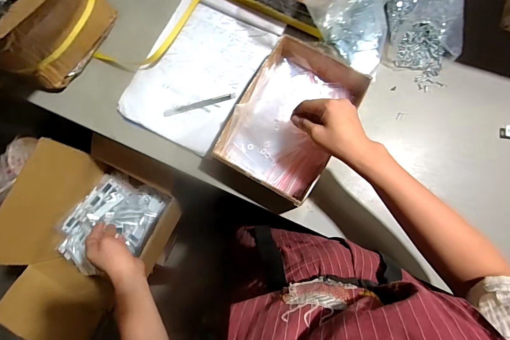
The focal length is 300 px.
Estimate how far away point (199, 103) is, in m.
0.574
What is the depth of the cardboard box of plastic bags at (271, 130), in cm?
53.1
